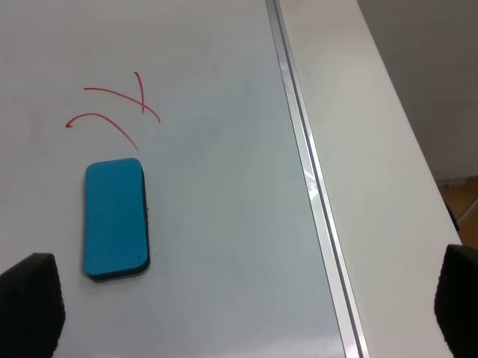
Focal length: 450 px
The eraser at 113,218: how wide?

54 millimetres

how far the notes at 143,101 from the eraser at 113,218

They're about 174 millimetres apart.

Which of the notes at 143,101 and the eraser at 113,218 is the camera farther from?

The notes is further away.

